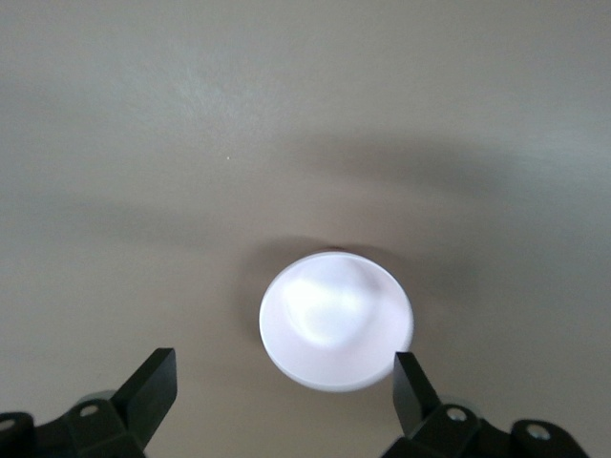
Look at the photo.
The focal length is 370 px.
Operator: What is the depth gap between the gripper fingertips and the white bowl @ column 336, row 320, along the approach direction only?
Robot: 15.7 cm
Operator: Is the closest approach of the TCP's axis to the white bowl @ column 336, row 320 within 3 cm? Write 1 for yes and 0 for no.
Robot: 0
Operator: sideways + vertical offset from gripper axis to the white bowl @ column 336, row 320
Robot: right 3.4 cm, down 2.8 cm
